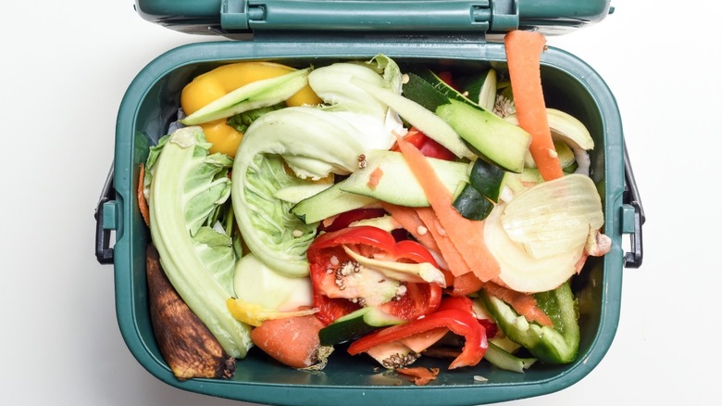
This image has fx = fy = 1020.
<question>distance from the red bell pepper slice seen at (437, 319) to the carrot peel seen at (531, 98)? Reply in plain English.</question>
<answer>Best guess: 4.3 in.</answer>
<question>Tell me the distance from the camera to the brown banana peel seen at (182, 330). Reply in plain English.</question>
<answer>Somewhere near 18.5 in.</answer>
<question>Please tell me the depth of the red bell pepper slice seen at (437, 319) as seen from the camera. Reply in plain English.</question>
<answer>The camera is 18.4 in from the red bell pepper slice seen at (437, 319).</answer>
